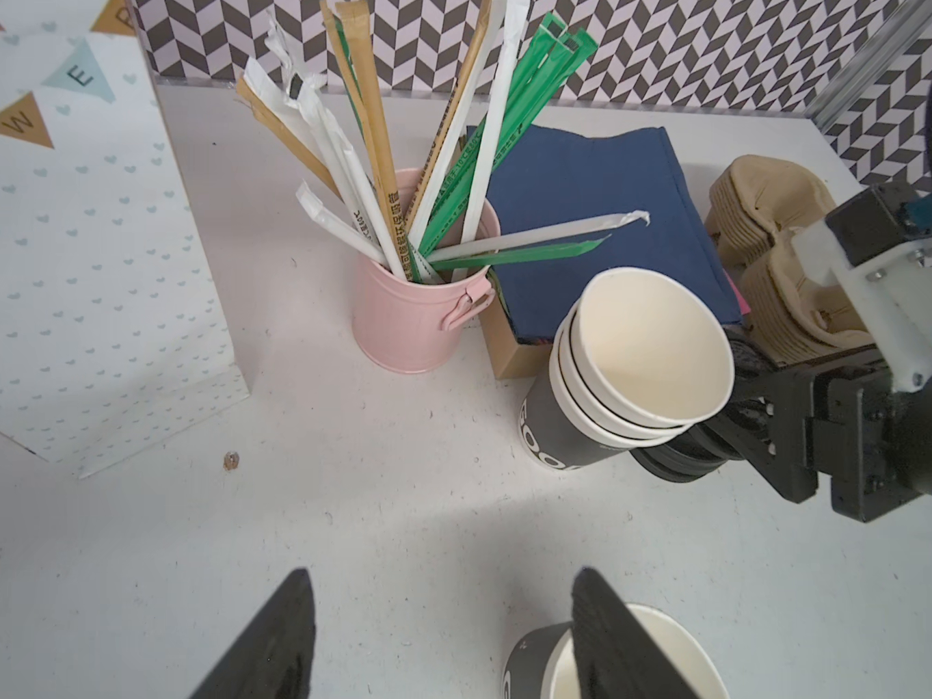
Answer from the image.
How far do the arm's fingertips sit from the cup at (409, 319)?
The gap is 214 millimeters.
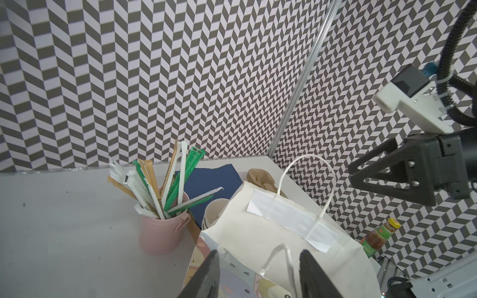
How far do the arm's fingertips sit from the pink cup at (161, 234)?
The gap is 331 millimeters.
